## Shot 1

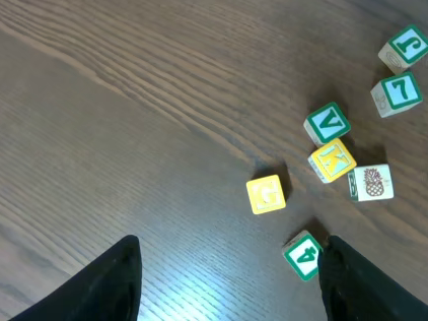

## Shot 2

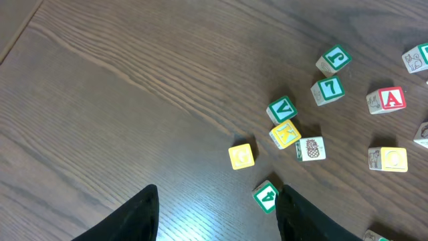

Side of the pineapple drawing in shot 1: right.
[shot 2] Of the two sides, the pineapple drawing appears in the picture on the right.
